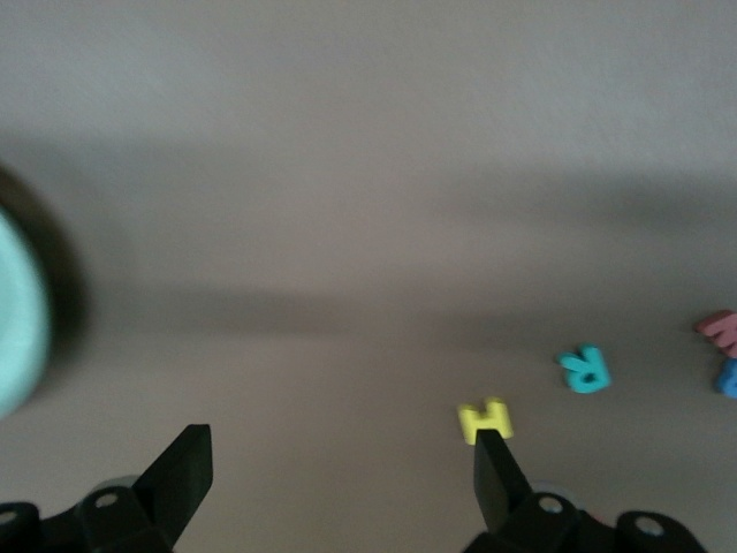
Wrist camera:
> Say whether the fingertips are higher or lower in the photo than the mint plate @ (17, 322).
lower
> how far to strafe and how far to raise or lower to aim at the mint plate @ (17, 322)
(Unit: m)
0.222 m left; 0.025 m up
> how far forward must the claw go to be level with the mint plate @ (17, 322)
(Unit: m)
0.127 m
